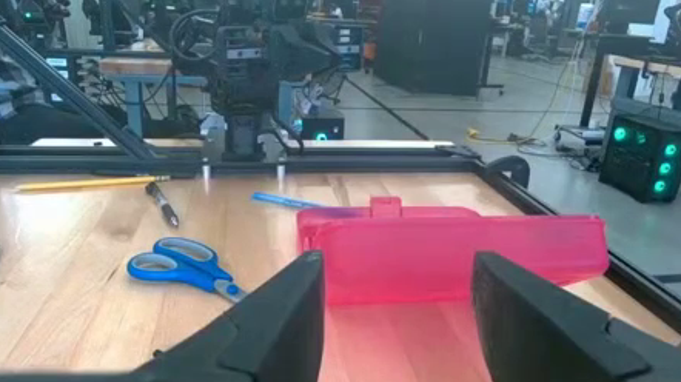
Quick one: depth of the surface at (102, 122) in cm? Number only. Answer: 68.0
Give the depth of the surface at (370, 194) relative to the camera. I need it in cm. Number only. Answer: 68.4
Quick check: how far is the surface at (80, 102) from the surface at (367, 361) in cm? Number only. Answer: 54.0
